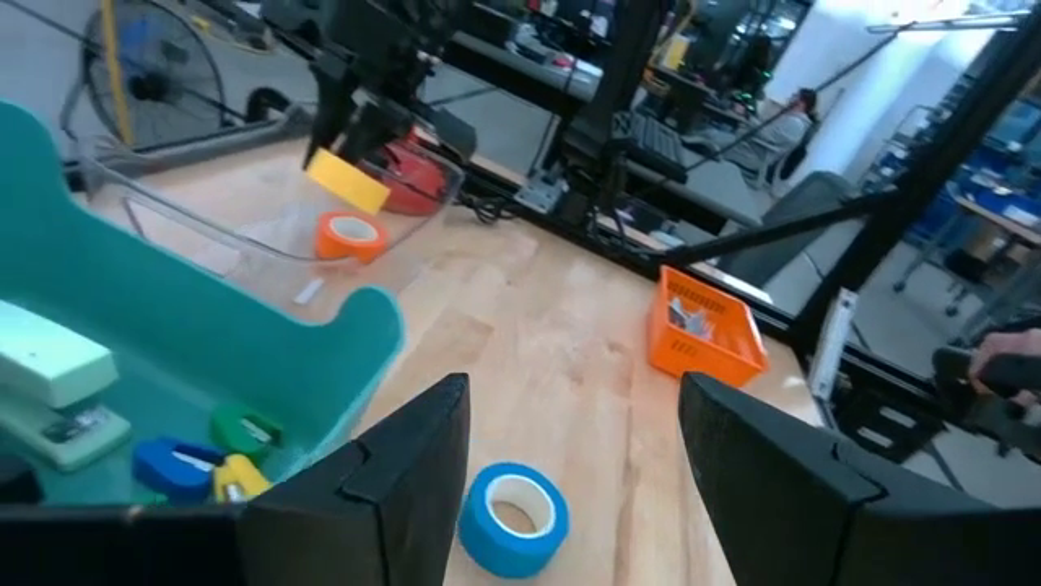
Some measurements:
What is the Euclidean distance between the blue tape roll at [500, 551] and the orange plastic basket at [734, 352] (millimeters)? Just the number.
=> 390
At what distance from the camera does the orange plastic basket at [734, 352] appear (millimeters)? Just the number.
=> 575
